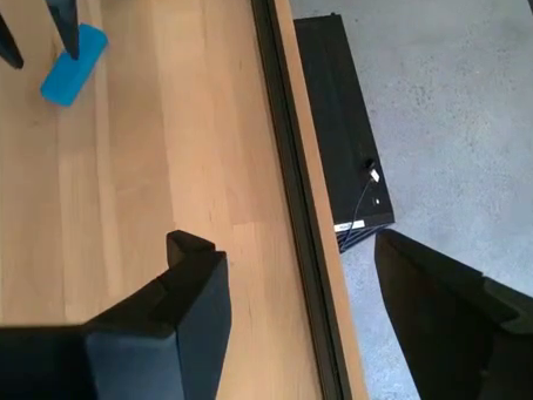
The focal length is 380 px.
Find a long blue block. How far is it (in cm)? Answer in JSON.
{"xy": [65, 81], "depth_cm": 33.3}
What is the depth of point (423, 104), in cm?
126.2
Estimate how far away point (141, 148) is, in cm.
34.5
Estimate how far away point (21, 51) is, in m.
0.358
